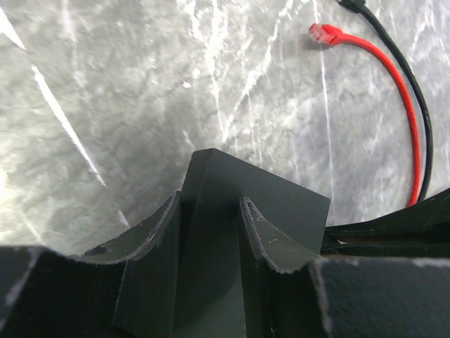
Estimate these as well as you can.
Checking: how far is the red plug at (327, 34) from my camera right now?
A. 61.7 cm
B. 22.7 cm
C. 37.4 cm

B.

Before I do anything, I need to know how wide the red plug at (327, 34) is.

1.7 cm.

